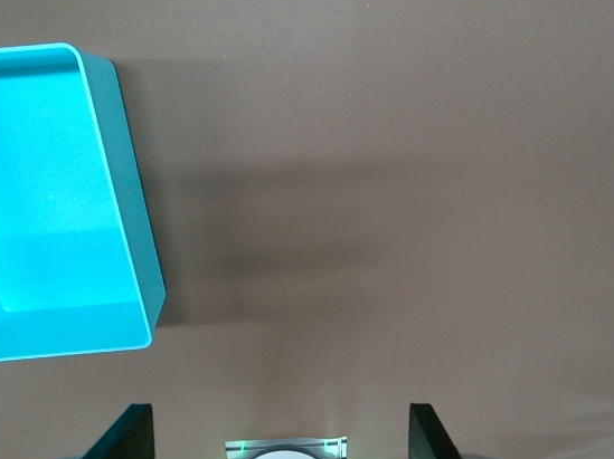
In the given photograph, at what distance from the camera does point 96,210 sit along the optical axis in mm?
538

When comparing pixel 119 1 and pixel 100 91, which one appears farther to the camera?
pixel 119 1

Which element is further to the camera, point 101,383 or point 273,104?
point 101,383

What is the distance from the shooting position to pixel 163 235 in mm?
553

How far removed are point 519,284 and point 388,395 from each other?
0.257 m

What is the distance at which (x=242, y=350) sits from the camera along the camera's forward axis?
24.40 inches

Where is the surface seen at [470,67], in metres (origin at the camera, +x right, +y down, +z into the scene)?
(0.186, -0.184, 0.496)

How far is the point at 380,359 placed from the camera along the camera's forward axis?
635 millimetres

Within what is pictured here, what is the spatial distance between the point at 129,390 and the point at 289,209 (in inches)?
14.63

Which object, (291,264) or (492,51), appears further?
(291,264)

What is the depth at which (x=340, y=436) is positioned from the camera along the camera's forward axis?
686 mm

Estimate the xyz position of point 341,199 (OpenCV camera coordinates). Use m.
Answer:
(0.044, -0.037, 0.546)

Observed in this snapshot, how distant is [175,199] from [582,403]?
0.702 m

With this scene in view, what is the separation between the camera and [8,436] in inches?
25.93

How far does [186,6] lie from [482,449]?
0.780 m

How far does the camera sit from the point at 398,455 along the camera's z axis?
0.706 meters

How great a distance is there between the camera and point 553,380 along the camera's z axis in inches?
26.06

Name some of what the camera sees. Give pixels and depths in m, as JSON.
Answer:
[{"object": "bin", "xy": [126, 175], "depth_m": 0.469}]
